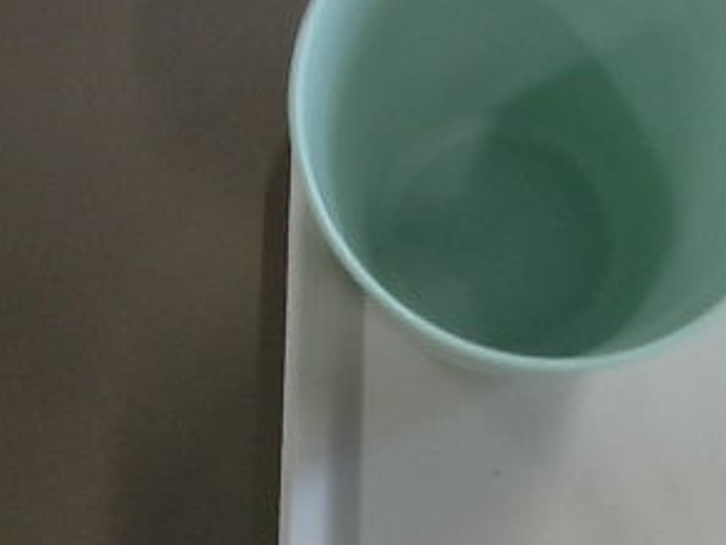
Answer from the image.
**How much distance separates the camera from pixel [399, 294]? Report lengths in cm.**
24.1 cm

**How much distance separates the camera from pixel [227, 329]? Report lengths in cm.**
24.5 cm

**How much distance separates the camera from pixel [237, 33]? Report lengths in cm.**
25.9 cm

